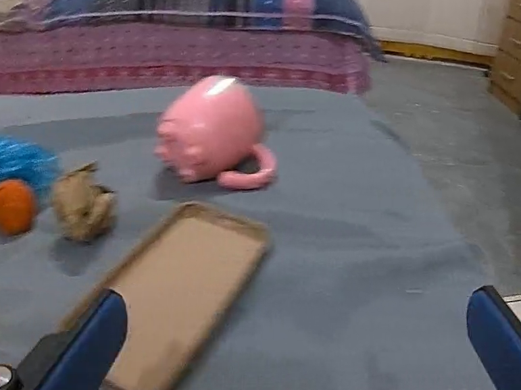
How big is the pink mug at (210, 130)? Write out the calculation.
Physical size ≈ 9.1 cm
Edges: (157, 126), (262, 135)
Size in the image = √((262 − 157)² + (135 − 126)²) = 105 px
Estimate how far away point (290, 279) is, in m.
0.26
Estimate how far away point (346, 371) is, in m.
0.21
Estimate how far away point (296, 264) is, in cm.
27.3
